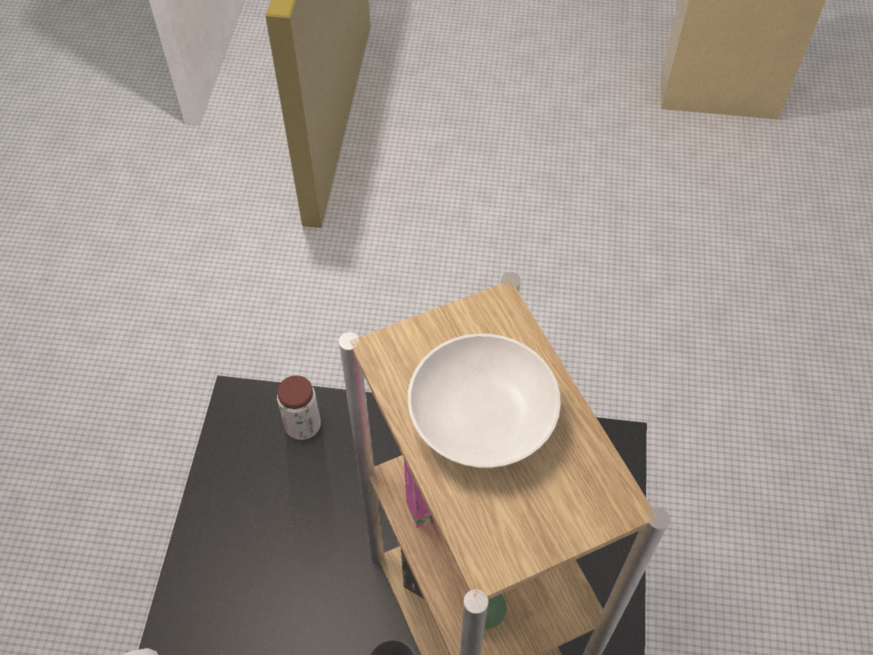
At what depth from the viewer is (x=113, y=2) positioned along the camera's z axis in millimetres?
3473

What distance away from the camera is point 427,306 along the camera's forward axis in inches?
108.59

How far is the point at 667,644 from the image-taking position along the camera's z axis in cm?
224.4

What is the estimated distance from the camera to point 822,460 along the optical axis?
2.50 meters

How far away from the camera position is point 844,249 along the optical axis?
2873 millimetres

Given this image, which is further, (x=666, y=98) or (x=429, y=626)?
(x=666, y=98)

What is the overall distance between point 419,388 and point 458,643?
375 millimetres

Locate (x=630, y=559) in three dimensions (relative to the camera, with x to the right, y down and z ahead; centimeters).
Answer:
(19.9, 23.7, 101.0)

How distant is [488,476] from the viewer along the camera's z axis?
95.3 cm

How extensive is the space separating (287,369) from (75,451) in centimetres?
57.4

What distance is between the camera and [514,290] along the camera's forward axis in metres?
1.07

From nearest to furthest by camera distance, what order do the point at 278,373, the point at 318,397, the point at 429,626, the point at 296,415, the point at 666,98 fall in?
the point at 429,626 < the point at 296,415 < the point at 318,397 < the point at 278,373 < the point at 666,98

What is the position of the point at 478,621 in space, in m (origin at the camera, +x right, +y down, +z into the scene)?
(0.039, 0.268, 0.900)

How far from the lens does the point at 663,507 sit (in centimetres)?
242.8

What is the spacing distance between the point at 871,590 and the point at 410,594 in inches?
52.56

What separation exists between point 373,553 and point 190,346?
1.32m
